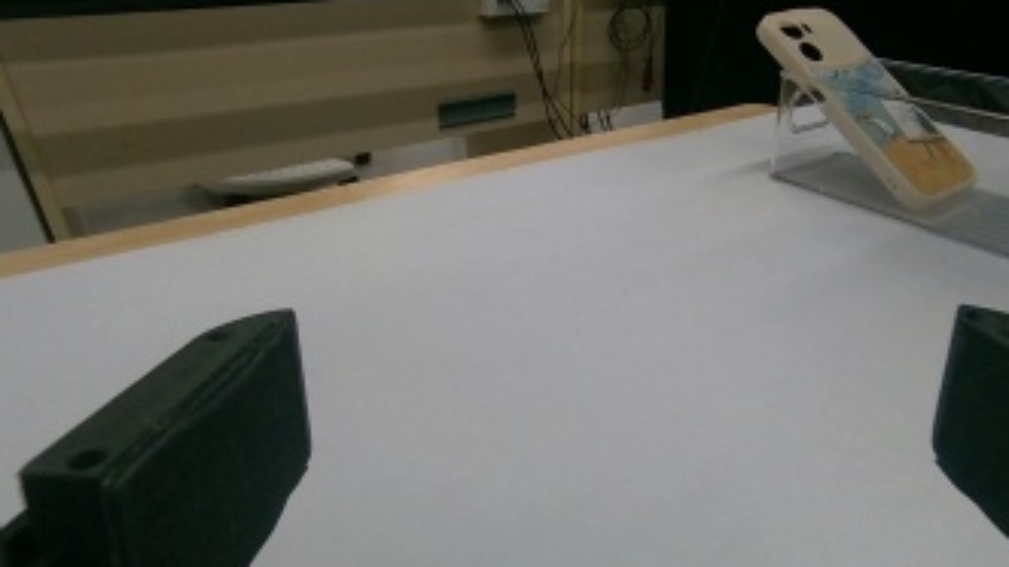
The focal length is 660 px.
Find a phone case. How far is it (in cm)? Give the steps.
Location: (864, 105)
Endpoints: (785, 9), (946, 196)
Size in pixels = √((946 - 785)² + (196 - 9)²) = 247 px
True size ≈ 17.0 cm
Depth = focal length · true size / size in pixels = 660 · 17.0 / 247 = 45.4 cm
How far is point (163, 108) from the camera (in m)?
1.253
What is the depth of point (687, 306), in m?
0.314
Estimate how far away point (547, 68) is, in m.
1.677
